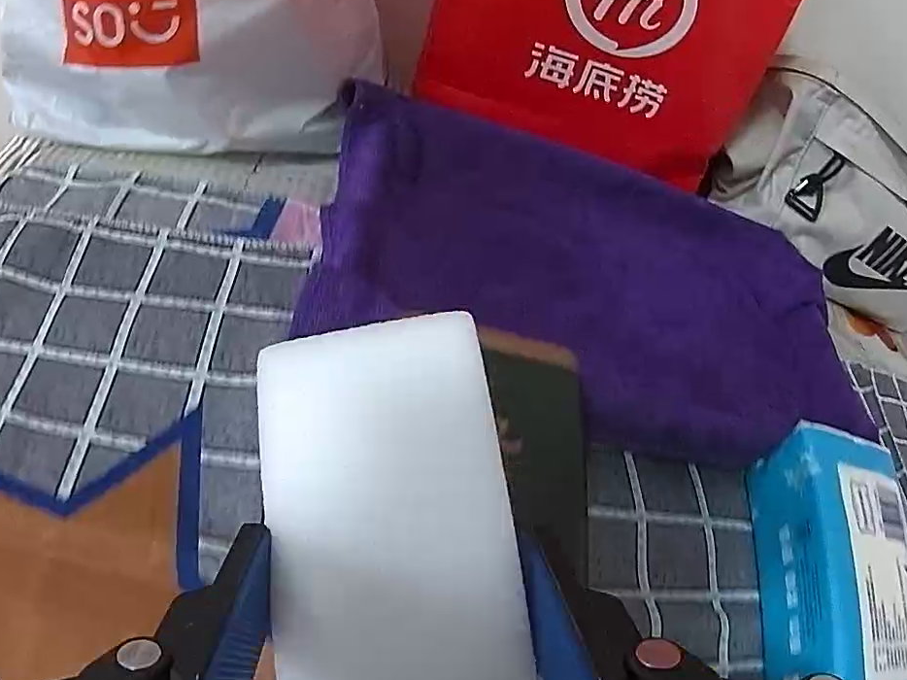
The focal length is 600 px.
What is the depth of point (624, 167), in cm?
37.9
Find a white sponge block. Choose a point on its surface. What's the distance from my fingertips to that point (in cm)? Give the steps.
Where the fingertips would meet: pixel (395, 544), depth ≈ 13.1 cm
White sponge block: pixel (397, 588), depth ≈ 10.7 cm
Forward = object depth - fingertip depth = 10.7 - 13.1 = -2.4 cm
Right of the fingertips ≈ 0.0 cm
Down from the fingertips ≈ 0.2 cm
Straight-line distance = sqrt(forward^2 + right^2 + down^2) = sqrt((-2.4)^2 + 0.0^2 + 0.2^2) = 2.4 cm
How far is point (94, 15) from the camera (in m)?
0.234
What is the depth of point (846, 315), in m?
0.433
